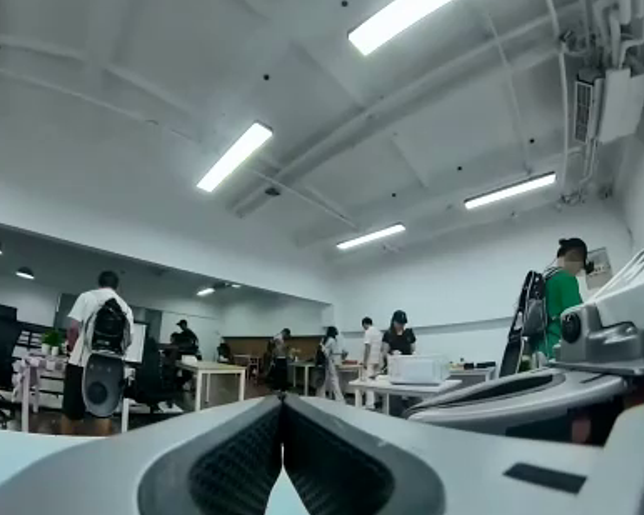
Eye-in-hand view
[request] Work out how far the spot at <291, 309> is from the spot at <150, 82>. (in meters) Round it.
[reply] 5.1 m
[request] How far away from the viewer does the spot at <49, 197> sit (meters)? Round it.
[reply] 2.0 m
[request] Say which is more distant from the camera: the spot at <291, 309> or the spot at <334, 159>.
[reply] the spot at <291, 309>
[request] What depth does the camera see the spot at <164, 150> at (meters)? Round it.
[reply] 3.0 m
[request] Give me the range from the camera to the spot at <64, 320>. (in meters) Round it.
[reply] 3.8 m
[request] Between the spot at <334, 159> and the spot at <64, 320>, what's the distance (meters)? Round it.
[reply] 6.5 m
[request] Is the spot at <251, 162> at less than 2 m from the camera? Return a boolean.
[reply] false
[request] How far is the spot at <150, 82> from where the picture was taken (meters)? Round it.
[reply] 2.1 m
